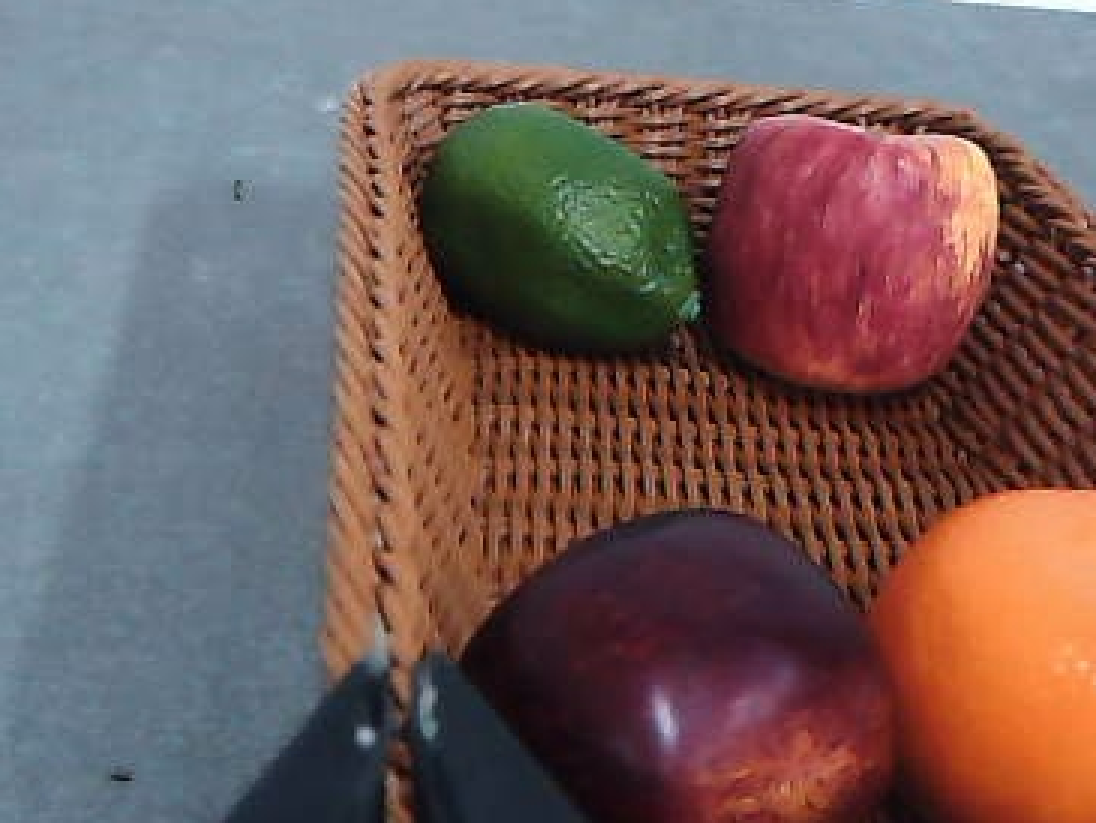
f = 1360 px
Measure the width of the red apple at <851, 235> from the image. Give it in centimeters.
6.9 cm

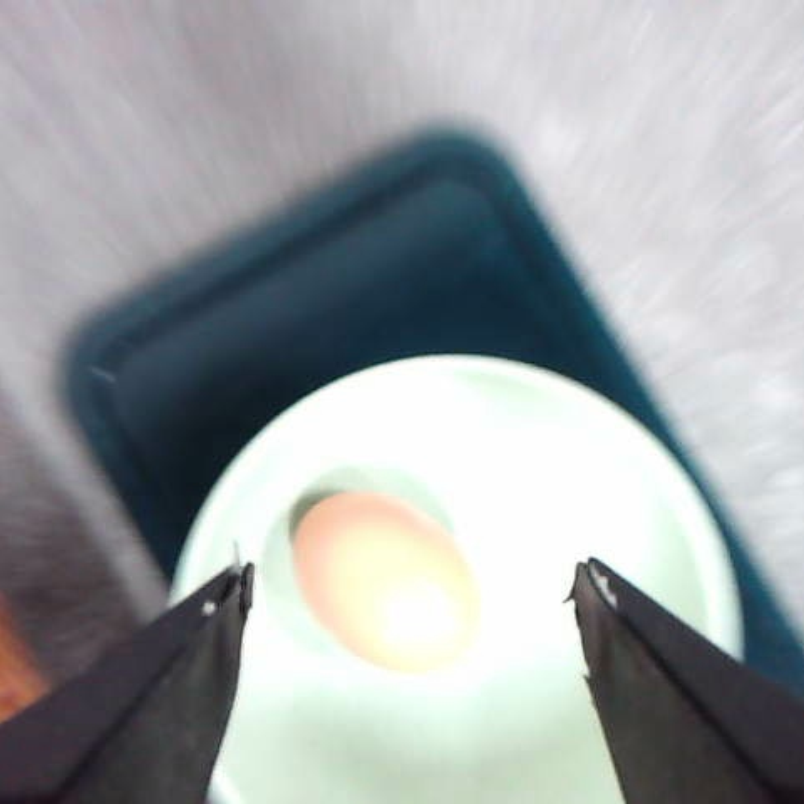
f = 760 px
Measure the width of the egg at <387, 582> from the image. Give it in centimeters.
4.8 cm

